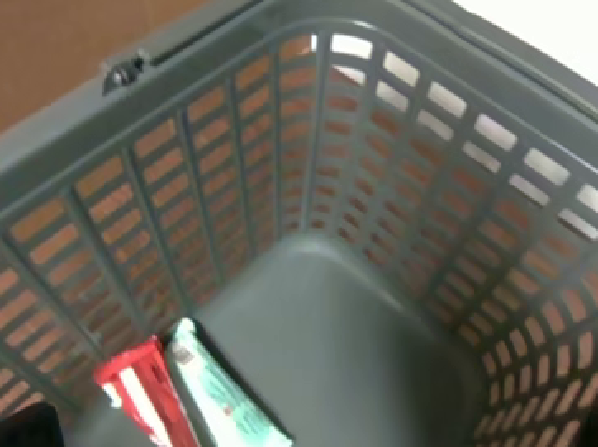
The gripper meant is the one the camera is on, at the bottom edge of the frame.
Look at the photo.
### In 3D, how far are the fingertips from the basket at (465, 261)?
32 centimetres

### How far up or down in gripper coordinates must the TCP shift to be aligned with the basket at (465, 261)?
11 centimetres down

